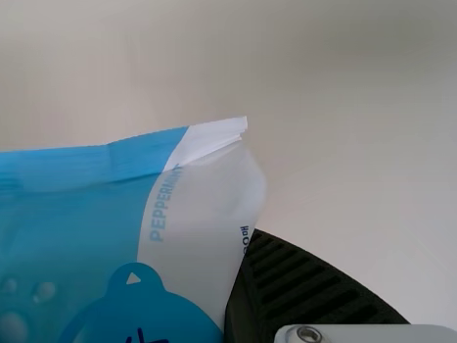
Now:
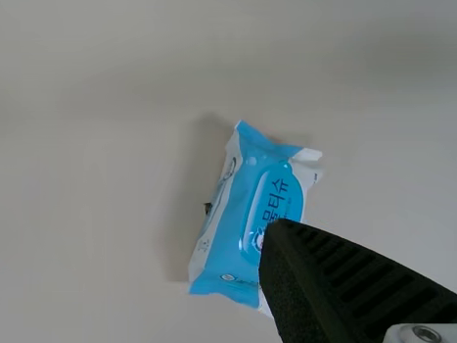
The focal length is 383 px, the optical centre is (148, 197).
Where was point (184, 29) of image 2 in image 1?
[96, 40]
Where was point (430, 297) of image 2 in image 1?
on the gripper
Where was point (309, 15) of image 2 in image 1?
[262, 3]
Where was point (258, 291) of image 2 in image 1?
out of view
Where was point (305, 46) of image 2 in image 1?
[257, 45]
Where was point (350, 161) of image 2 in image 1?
[317, 190]
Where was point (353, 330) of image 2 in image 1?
on the gripper
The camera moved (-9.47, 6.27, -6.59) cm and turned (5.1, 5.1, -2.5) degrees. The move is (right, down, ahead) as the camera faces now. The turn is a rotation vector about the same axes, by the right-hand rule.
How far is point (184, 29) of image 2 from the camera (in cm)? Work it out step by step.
In image 1: (96, 40)
Lens distortion: small
With the camera's turn undone = (96, 40) rotated by (-5.1, -5.1, 2.5) degrees = (69, 74)
Disparity in x = 69 − 184 = -115 px
Pixels from centre = 69 − 148 = -79 px
Depth = (focal length × move right − pixels from centre × move ahead) / disparity = (383 × (-9.47) − (-79) × (-6.59)) / (-115) = (-3627.01 − 520.61) / (-115) = -4147.62 / (-115) = 36.1 cm
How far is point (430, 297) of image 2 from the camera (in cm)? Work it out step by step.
In image 1: it moves with the camera, so can't triangulate
Estimated depth ≈ 7.7 cm
